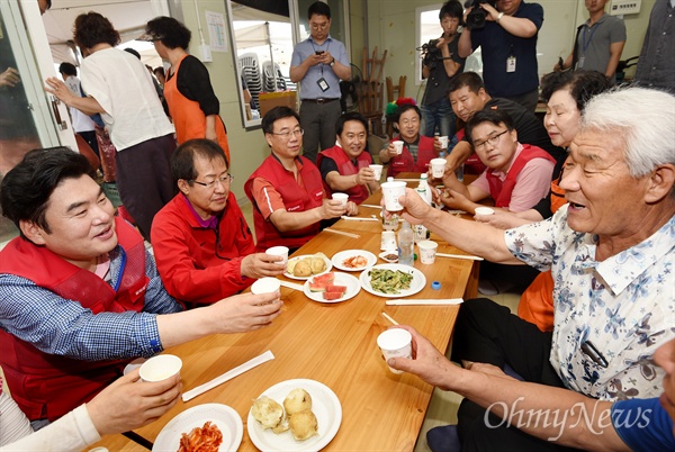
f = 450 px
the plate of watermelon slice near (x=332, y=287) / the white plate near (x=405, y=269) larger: the white plate
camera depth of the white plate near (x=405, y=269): 4.8ft
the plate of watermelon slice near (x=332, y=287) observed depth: 4.4ft
